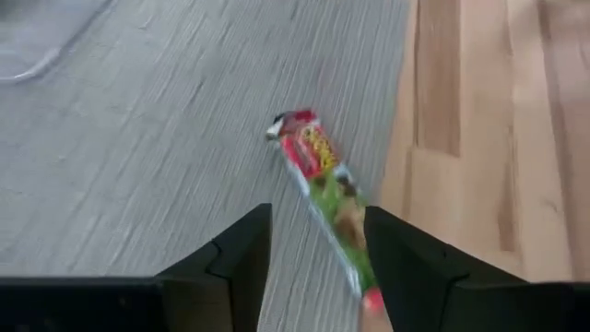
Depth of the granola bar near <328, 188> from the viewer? About 197 millimetres from the camera.
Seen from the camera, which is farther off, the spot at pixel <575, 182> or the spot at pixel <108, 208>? I think the spot at pixel <575, 182>.
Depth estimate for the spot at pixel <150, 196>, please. 193 millimetres.
